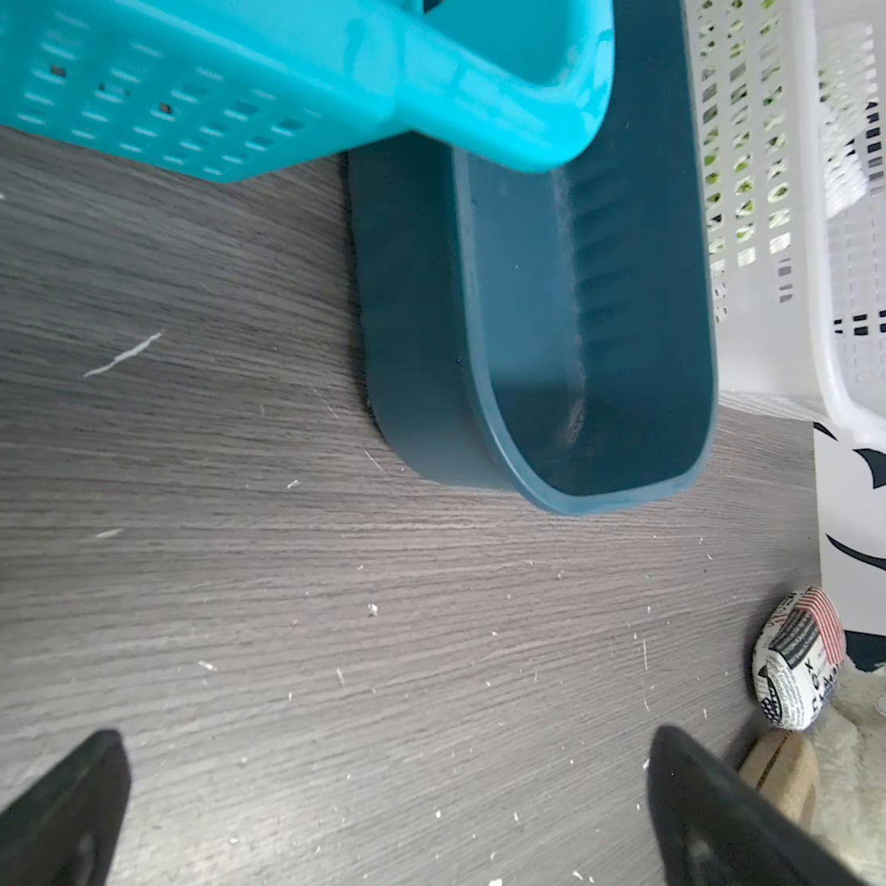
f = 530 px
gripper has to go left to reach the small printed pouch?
No
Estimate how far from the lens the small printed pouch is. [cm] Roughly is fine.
39 centimetres
